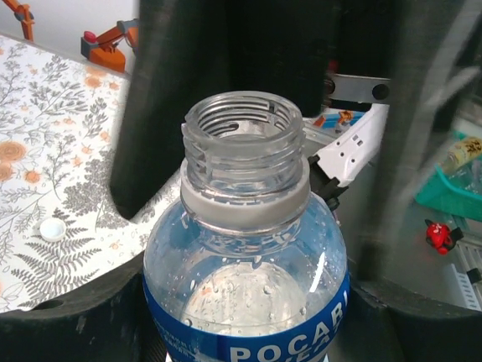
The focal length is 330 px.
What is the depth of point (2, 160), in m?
0.474
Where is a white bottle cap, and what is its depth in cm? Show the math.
Location: (53, 231)
Edges: (52, 217), (52, 242)
Apparent size = 242 - 217 = 25 px
Actual size ≈ 3.6 cm
Depth = focal length * actual size / apparent size = 330 * 3.6 / 25 = 47.5 cm
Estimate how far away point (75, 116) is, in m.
0.570
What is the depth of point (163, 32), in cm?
8.2
